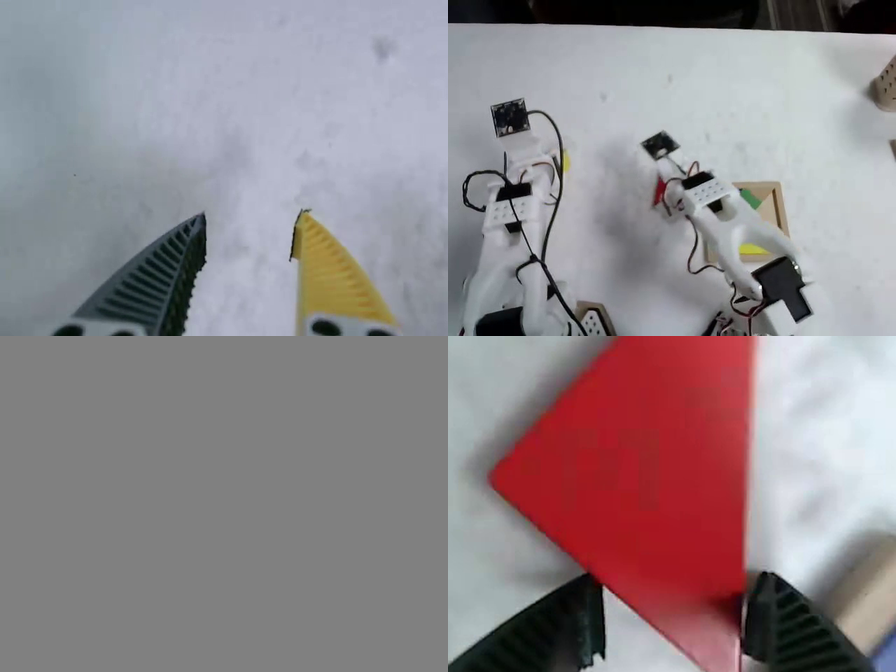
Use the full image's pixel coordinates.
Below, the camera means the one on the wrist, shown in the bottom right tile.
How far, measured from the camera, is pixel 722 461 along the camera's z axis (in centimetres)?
12.7

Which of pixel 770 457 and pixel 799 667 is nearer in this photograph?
pixel 799 667

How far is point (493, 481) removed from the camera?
12.4 centimetres

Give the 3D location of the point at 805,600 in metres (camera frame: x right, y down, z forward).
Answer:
(0.026, 0.019, 0.118)

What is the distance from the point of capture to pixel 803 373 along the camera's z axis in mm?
120

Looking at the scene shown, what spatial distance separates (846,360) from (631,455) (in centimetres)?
4.7

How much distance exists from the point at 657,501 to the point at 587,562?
2.1 cm

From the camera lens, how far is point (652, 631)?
13.8 centimetres

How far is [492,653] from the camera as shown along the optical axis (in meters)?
0.101

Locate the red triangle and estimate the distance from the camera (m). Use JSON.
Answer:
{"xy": [644, 494], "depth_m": 0.128}

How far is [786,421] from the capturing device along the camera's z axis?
12.3 centimetres

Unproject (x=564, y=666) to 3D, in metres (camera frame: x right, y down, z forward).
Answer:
(-0.020, 0.031, 0.109)

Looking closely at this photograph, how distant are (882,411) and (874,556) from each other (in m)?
0.032

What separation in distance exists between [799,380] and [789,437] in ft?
0.038

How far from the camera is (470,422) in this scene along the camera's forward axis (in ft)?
0.398

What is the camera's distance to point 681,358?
0.120m

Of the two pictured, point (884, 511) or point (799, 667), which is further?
point (884, 511)
